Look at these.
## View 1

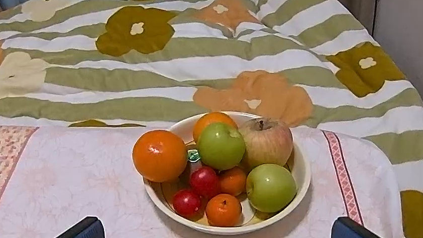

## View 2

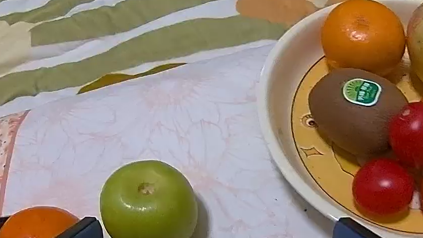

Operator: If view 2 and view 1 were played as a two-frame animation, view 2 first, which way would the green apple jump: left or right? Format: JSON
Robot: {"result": "right"}
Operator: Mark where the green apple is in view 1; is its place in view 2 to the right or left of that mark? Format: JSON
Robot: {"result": "left"}
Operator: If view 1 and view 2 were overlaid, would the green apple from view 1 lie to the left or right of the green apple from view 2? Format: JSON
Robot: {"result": "right"}
